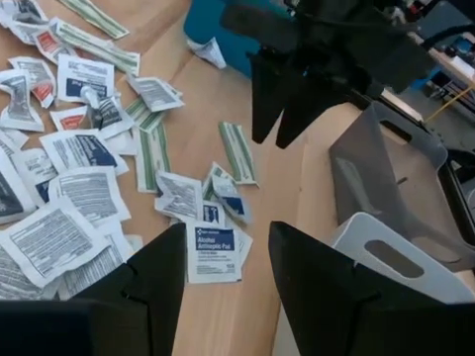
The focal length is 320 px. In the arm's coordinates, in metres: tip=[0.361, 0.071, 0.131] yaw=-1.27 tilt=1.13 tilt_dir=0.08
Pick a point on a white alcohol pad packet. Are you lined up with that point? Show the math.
White alcohol pad packet: pixel (213, 248)
Going straight down, the gripper lands at: (123, 337)
Error right in the picture ≈ 0.061 m
Error up in the picture ≈ 0.073 m
Picture right, in the arm's axes = (cos(yaw), sin(yaw)) = (cos(-1.27), sin(-1.27)) = (0.296, -0.955)
Picture up, in the arm's axes = (-sin(yaw), cos(yaw)) = (0.955, 0.296)
Move = error right × picture right + error up × picture up = 0.061 × (0.296, -0.955) + 0.073 × (0.955, 0.296) = (0.088, -0.037) m
Goal = tip + move = (0.361, 0.071) + (0.088, -0.037) = (0.449, 0.034) m
Length of the move = √(0.088² + (-0.037)²) = 0.095 m
Lined up (within 0.02 m)? 0.095 ≥ 0.02, so no
